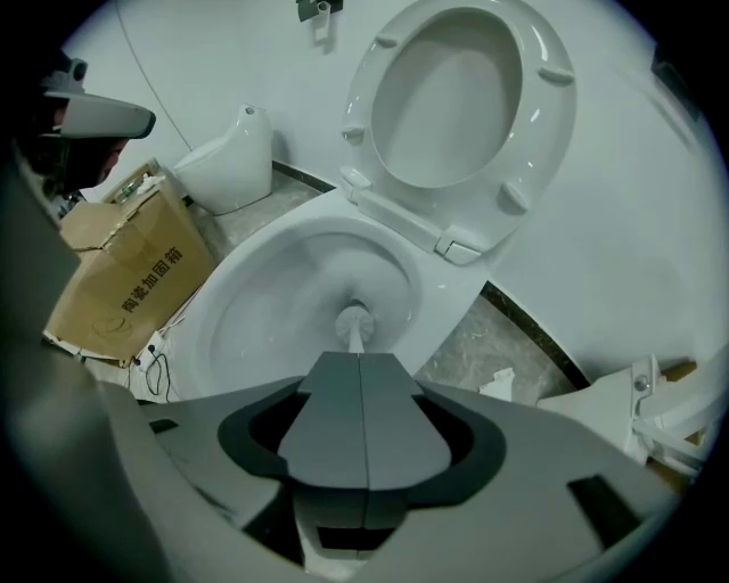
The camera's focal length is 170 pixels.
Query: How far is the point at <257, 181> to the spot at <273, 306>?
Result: 985 mm
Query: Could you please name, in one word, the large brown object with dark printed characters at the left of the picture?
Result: Box
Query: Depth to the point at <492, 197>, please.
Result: 176 mm
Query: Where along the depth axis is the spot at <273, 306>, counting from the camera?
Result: 321 mm
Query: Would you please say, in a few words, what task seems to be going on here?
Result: Cleaning a toilet with a brush
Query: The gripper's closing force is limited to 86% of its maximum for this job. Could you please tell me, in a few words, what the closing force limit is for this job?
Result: 86% of maximum
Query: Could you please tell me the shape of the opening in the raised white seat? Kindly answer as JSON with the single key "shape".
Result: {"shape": "oval"}
